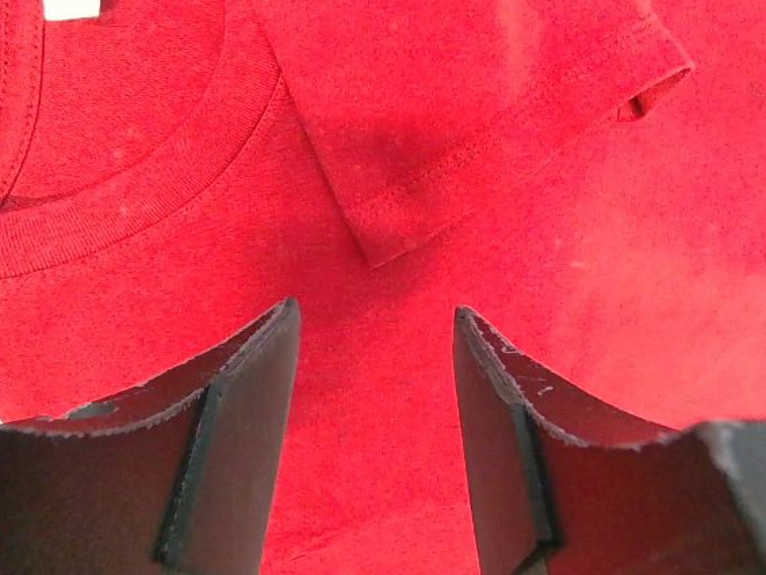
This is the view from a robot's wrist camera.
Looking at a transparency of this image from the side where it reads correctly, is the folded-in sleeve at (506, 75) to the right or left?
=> Right
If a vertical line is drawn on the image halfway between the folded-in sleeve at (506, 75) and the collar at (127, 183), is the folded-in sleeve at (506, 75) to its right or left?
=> Right
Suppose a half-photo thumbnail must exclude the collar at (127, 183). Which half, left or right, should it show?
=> Right
